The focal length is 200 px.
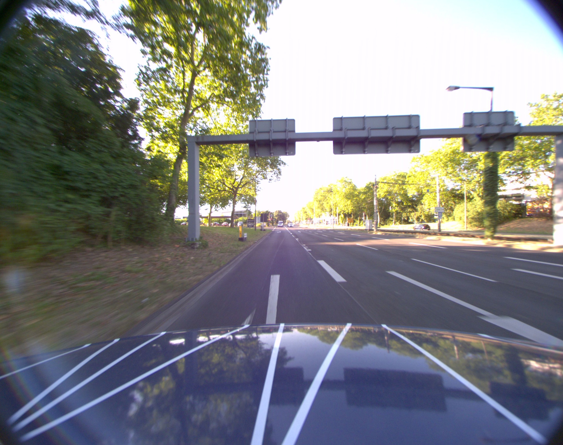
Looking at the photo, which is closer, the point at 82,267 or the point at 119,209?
the point at 82,267

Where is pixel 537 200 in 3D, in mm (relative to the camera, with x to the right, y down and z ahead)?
(45801, -4278, 35495)

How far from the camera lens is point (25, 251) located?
4.14m

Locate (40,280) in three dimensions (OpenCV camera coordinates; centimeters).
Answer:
(-512, 117, 419)

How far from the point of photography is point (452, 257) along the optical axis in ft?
26.2

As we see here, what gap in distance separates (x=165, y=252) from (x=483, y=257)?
1293cm

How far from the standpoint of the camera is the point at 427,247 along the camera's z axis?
1072cm

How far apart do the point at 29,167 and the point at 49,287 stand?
12.1 ft

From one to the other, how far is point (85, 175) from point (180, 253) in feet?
13.8

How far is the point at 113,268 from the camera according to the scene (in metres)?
5.64

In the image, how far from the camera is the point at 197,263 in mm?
7505

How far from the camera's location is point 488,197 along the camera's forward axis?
503 inches

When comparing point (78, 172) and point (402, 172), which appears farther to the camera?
point (402, 172)

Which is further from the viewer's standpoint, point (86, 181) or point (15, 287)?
point (86, 181)

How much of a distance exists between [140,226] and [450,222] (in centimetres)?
5919

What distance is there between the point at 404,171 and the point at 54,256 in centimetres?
7802

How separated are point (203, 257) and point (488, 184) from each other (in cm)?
1781

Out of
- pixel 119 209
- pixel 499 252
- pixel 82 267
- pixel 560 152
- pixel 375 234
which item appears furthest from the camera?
pixel 375 234

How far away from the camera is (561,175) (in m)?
9.45

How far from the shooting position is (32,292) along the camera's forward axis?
12.4 ft

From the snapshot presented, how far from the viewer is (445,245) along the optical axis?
1130cm

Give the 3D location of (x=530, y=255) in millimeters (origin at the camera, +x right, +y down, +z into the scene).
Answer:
(10057, 1254, 8034)

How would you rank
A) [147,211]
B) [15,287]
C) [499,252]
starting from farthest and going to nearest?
[499,252] → [147,211] → [15,287]
